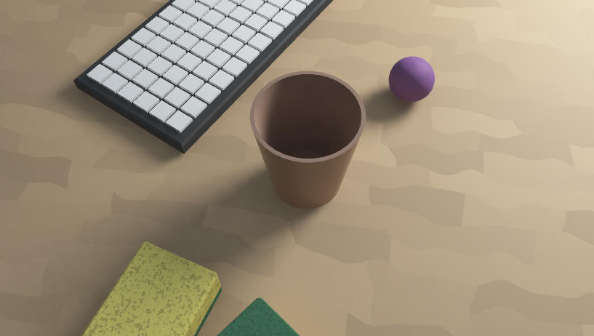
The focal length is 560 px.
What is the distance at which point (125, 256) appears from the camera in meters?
0.422

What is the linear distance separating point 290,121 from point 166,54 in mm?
153

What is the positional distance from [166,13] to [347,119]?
23.8 centimetres

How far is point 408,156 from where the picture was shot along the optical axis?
470 millimetres

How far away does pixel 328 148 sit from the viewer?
0.456 m

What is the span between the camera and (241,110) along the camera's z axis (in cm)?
49.8

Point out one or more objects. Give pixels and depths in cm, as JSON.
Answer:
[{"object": "ball", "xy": [411, 78], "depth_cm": 47.1}, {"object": "cup", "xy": [307, 132], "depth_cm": 45.1}]

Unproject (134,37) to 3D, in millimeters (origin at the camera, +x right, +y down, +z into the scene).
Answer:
(-154, -123, 524)

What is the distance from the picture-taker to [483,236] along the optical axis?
430mm

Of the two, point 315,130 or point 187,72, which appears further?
point 187,72

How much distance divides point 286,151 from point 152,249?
0.135 meters

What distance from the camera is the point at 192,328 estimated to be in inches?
14.63

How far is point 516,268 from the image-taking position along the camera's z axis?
41.5 cm

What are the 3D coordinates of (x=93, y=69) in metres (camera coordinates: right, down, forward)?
(-0.184, -0.089, 0.502)

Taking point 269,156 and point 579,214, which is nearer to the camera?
point 269,156

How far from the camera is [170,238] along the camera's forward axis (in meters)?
0.430

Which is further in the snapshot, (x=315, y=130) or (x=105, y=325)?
(x=315, y=130)

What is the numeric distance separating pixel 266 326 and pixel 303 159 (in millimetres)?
110
